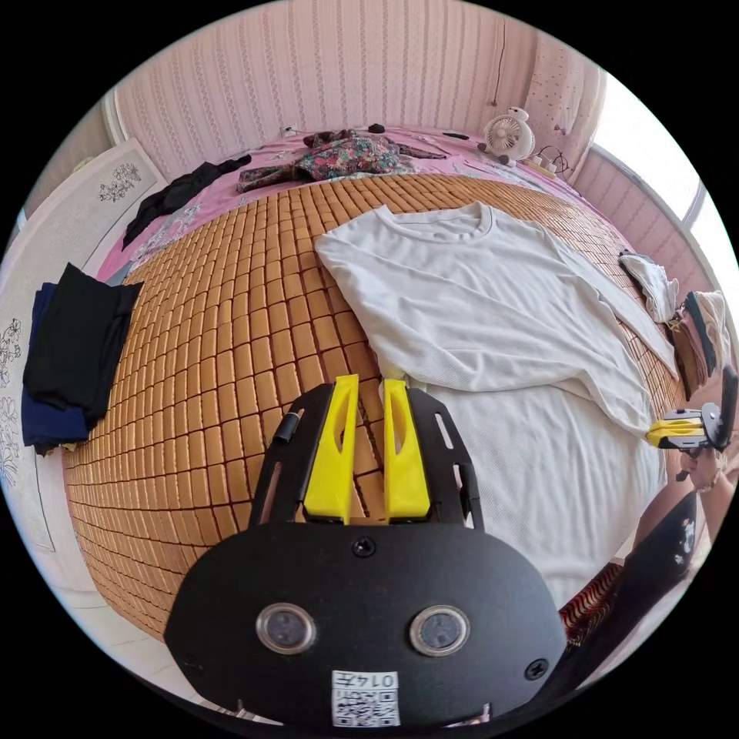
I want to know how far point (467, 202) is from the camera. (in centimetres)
Looks like 31.9 centimeters.
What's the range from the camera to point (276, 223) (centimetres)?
Somewhere near 28.3 centimeters.
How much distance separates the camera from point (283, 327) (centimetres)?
It's about 20.8 centimeters away.
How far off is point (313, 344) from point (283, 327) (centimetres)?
Estimated: 4.1 centimeters.
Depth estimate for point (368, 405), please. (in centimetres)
18.1 centimeters, roughly.
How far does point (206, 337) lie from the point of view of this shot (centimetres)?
About 20.7 centimeters from the camera.
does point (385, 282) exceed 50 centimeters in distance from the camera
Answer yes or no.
No.
